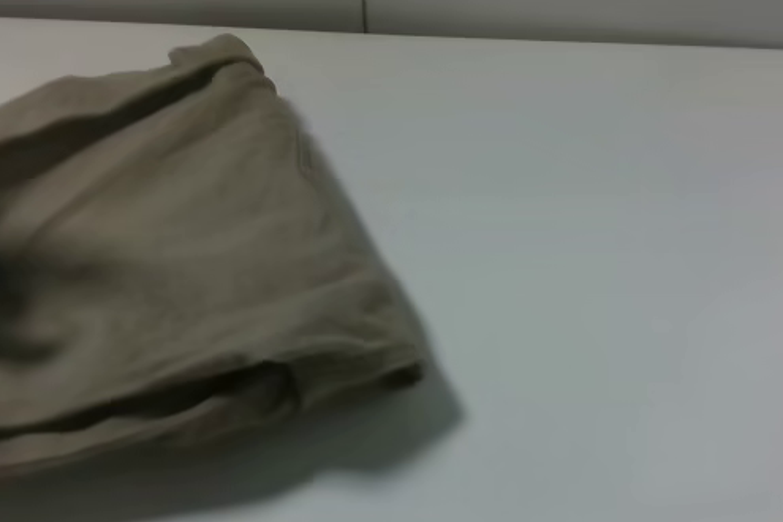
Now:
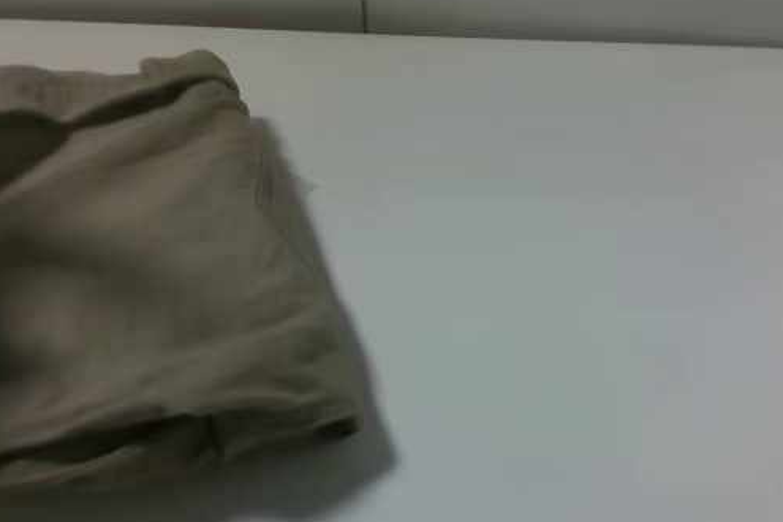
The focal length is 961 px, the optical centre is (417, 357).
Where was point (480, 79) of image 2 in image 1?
[480, 80]
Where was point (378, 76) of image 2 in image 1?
[379, 76]
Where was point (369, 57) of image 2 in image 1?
[370, 57]
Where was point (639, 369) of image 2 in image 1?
[639, 369]
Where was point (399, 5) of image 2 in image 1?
[400, 5]
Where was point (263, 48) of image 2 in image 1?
[264, 48]
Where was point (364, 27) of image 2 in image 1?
[364, 27]
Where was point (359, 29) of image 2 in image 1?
[360, 29]
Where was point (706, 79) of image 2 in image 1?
[707, 80]
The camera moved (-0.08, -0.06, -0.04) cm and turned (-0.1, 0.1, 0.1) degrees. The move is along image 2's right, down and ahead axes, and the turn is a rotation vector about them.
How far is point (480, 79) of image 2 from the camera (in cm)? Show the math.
In image 1: (480, 80)
Lens distortion: small
Corrected for the turn = (480, 80) rotated by (0.1, -0.1, -0.1) degrees = (478, 78)
Parallax in x = 478 − 480 = -2 px, too small to triangulate
Depth ≈ 63.9 cm
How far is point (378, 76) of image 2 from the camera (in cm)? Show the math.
In image 1: (379, 76)
Lens distortion: small
Corrected for the turn = (379, 76) rotated by (0.1, -0.1, -0.1) degrees = (377, 74)
Parallax in y = 74 − 76 = -2 px, too small to triangulate
Depth ≈ 64.0 cm
